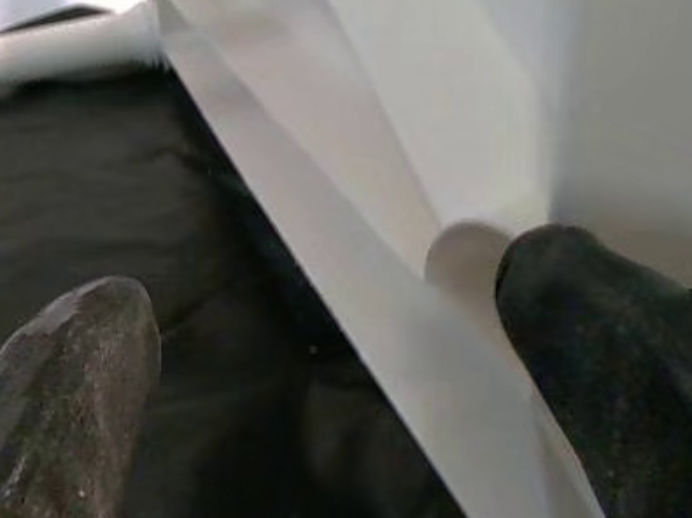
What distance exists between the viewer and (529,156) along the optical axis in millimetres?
107

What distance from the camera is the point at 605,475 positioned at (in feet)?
0.270

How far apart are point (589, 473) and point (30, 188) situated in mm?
357

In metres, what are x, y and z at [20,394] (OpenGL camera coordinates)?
(-0.031, -0.013, -0.066)

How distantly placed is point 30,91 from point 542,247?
1.582 ft

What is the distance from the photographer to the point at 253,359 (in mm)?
262

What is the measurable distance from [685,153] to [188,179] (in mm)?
316

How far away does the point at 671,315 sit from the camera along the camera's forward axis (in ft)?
0.246

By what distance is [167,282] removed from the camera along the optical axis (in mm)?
302

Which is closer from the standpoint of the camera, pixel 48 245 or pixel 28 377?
pixel 28 377

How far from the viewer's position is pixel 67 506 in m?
0.066

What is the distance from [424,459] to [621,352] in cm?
15.7

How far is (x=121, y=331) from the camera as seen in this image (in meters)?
0.086

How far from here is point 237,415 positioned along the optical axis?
239 mm

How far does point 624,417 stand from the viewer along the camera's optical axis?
78 mm

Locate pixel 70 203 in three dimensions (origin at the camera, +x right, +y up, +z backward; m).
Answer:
(-0.144, 0.029, -0.359)

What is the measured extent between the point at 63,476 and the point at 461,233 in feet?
0.232

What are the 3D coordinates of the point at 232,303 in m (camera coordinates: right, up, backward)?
(-0.047, -0.018, -0.290)

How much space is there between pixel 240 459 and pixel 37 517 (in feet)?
0.553
